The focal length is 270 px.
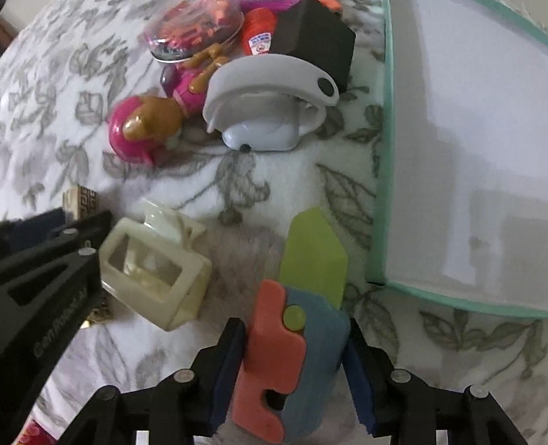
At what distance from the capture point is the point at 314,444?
104mm

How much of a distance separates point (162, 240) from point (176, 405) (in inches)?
2.81

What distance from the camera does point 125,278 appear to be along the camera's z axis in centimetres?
10.4

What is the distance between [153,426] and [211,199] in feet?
0.353

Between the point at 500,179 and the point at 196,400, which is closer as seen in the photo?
the point at 196,400

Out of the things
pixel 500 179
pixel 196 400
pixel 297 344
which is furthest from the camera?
pixel 500 179

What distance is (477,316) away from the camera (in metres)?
0.110

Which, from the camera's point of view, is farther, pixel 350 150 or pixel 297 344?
pixel 350 150

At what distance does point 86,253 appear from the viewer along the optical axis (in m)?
0.082

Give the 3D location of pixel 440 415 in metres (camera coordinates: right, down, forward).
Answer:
(0.048, 0.055, 0.053)

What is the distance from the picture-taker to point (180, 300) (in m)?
0.101

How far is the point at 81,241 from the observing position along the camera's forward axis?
0.313ft

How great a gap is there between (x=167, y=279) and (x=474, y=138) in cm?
19.4

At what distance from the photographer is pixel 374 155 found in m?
0.133

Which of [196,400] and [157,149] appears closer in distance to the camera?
[196,400]

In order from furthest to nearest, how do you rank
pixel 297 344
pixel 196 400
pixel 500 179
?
1. pixel 500 179
2. pixel 297 344
3. pixel 196 400

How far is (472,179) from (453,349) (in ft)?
0.312

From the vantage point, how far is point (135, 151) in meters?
0.124

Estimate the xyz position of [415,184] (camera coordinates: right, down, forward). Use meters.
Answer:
(0.073, -0.021, 0.126)

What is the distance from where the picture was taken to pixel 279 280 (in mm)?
114

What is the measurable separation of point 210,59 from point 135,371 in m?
0.186

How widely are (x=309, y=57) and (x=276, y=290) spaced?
0.106 metres

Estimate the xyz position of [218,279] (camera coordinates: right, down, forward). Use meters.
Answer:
(-0.027, 0.027, 0.128)
